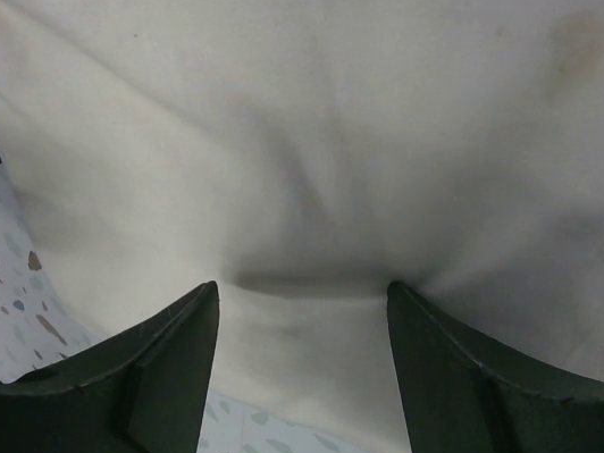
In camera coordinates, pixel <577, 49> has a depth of 8.7 centimeters.
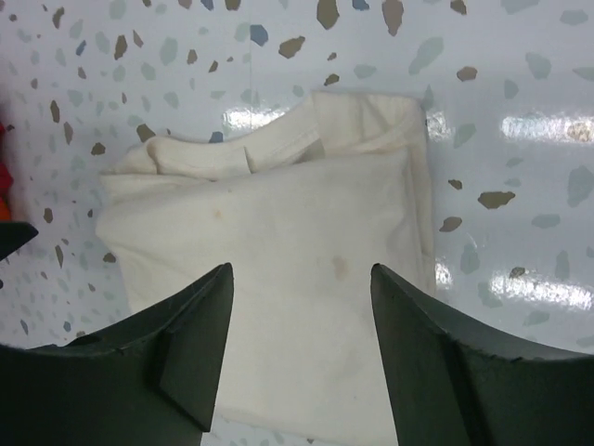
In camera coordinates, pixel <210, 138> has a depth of 28.1 centimeters.
